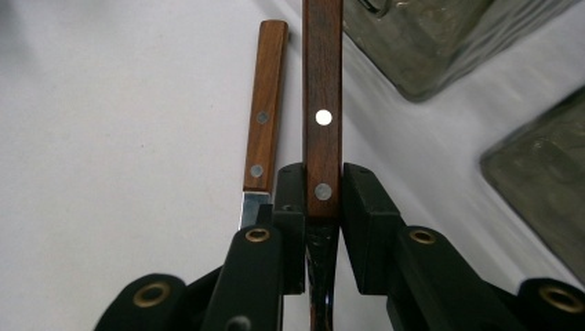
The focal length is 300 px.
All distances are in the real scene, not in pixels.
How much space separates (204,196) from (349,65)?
10.4 centimetres

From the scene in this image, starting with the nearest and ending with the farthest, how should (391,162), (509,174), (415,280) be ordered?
(415,280) < (509,174) < (391,162)

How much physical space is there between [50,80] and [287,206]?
0.638 ft

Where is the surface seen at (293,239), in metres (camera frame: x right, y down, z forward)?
(0.000, 0.017, 0.071)

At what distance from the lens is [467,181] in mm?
139

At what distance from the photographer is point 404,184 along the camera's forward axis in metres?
0.141

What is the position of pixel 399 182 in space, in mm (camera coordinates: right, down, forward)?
(51, 8, 142)

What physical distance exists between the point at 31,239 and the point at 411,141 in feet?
0.650

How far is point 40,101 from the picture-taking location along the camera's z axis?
7.05 inches

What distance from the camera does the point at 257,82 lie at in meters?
0.156

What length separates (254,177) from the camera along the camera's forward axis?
0.462ft

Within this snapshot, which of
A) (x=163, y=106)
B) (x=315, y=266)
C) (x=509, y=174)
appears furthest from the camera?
(x=163, y=106)

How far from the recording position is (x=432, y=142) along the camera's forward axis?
0.480ft

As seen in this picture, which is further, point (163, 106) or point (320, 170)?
point (163, 106)

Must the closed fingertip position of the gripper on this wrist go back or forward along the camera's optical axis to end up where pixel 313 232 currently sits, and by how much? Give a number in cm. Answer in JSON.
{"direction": "back", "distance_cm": 2.6}

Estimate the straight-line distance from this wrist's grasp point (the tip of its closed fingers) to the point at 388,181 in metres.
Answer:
0.048

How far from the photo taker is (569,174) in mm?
99

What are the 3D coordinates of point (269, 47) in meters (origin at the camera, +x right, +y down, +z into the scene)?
(-0.012, -0.063, 0.161)

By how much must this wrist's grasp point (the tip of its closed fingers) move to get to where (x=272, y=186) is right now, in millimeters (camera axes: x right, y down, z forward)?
(-18, 4, 33)

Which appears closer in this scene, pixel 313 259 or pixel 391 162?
pixel 313 259

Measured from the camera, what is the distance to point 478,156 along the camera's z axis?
0.142 m

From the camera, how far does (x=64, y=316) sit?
13.7cm

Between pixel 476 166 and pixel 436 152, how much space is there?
0.019 m

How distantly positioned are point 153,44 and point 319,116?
0.481ft

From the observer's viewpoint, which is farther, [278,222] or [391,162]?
[391,162]

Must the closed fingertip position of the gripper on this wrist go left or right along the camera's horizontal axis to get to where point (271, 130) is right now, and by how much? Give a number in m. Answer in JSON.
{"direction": "left", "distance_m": 0.019}

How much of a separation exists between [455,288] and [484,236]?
9.8 centimetres
